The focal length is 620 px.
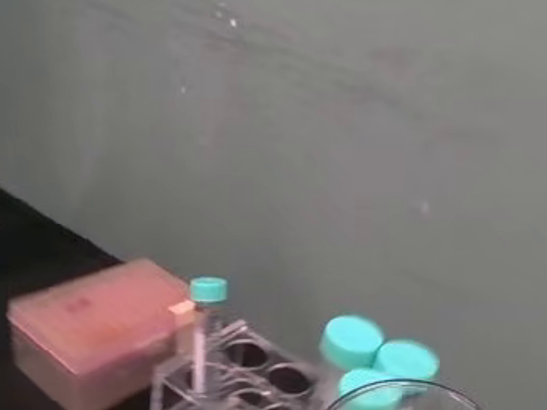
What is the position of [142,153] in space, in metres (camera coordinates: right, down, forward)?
(-0.138, -0.055, 0.692)

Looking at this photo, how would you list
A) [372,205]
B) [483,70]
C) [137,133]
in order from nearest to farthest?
[483,70] < [372,205] < [137,133]

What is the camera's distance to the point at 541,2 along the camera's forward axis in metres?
0.381

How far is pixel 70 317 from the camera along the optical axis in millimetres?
426

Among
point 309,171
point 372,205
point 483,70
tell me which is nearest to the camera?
point 483,70

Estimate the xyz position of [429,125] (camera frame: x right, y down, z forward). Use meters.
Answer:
(0.116, -0.059, 0.454)

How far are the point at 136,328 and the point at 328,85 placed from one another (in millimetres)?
240

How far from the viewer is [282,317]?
621 millimetres

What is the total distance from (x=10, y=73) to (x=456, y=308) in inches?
24.37

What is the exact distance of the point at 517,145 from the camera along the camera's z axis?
0.411m

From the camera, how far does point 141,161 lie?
0.698 meters

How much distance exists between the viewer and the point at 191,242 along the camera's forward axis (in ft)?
2.236

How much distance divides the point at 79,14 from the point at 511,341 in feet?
1.795

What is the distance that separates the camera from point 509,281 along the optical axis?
0.444 m

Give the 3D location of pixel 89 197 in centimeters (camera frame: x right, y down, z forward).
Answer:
(-21.9, -0.8, 78.0)

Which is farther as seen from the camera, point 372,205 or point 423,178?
point 372,205

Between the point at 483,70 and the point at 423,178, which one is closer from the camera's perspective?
the point at 483,70

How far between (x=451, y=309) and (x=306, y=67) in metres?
0.233

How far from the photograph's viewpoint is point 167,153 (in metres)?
0.667

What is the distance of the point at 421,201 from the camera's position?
1.568ft

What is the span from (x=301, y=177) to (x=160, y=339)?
192 millimetres

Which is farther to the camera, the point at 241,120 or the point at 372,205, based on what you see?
the point at 241,120

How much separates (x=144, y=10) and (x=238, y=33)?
0.124 m
